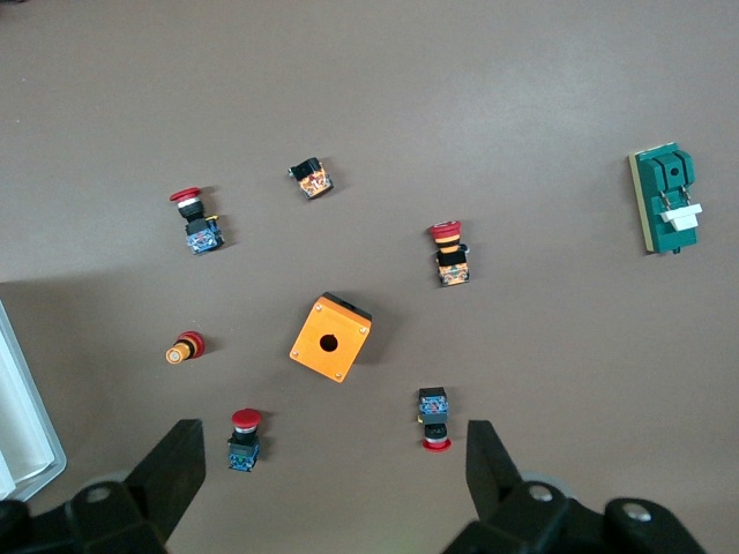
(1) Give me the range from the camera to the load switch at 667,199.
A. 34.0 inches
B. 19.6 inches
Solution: B
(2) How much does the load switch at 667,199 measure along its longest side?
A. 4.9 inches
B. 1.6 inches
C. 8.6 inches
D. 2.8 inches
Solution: A
